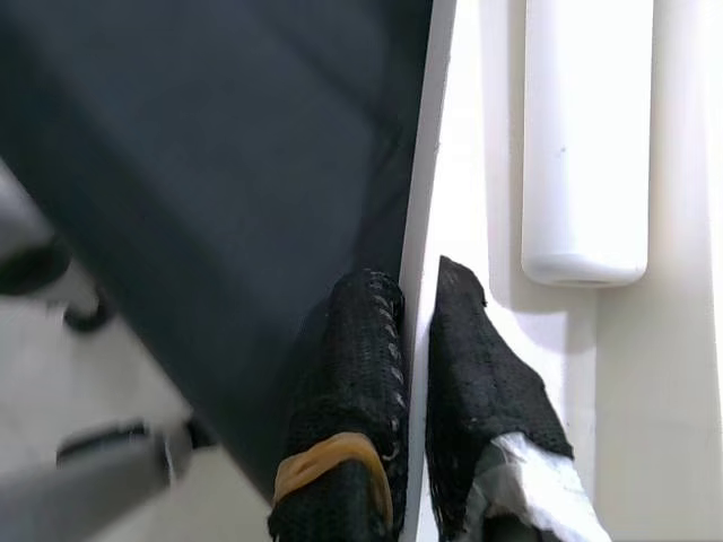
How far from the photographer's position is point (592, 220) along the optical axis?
10.0 cm

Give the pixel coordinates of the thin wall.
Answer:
[416, 225]

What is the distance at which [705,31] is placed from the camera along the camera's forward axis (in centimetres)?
10.4

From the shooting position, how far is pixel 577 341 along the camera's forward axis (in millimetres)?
121

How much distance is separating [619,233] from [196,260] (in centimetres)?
9.6

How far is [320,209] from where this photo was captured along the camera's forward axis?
0.112 metres

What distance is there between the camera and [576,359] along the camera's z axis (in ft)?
0.400

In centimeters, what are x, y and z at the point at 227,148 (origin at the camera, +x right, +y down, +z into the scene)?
(-3.3, -3.0, 11.3)

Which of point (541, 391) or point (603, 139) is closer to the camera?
point (541, 391)

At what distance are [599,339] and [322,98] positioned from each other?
0.095 metres

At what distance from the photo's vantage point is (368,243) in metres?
0.110

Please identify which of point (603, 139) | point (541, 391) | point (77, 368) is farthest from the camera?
point (77, 368)

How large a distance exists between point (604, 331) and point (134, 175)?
125 millimetres

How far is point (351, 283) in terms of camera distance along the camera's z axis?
0.085 meters

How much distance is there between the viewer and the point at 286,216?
0.364 feet

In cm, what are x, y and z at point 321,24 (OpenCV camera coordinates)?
(-1.0, -6.1, 11.4)

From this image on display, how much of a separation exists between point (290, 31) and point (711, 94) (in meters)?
0.099

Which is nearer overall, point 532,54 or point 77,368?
point 532,54
